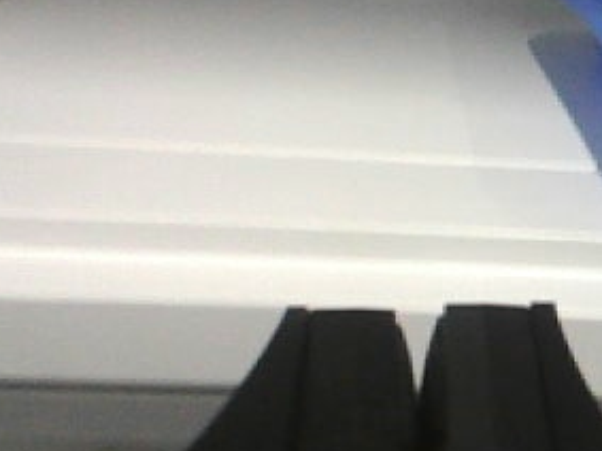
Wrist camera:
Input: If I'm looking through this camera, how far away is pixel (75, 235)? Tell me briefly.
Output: Pixel (75, 235) has a depth from the camera of 27.5 centimetres.
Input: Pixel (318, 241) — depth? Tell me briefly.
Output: Relative to the camera, pixel (318, 241) sits at a depth of 27.4 centimetres.
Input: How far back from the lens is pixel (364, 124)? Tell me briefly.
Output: The distance between the lens and pixel (364, 124) is 35.6 centimetres.
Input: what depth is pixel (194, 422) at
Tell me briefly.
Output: Along the camera's viewing axis, pixel (194, 422) is 26.5 centimetres out.
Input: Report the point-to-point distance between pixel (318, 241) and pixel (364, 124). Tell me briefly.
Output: Taking depth into account, pixel (318, 241) and pixel (364, 124) are 9.2 centimetres apart.
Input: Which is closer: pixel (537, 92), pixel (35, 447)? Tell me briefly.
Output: Of pixel (537, 92) and pixel (35, 447), nearest the camera position is pixel (35, 447).
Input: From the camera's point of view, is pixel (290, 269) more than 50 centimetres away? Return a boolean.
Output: false
